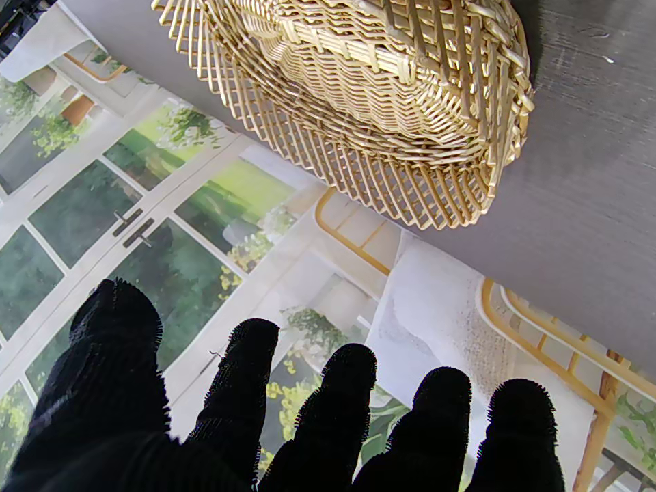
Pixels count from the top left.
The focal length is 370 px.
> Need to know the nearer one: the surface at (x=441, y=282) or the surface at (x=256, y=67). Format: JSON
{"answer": "surface at (x=256, y=67)"}
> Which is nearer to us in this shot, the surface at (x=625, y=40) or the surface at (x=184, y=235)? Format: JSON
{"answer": "surface at (x=625, y=40)"}
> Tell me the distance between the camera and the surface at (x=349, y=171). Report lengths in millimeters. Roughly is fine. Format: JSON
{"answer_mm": 378}
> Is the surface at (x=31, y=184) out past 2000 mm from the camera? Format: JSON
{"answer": false}
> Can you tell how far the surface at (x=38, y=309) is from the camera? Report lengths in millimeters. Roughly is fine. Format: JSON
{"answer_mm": 670}
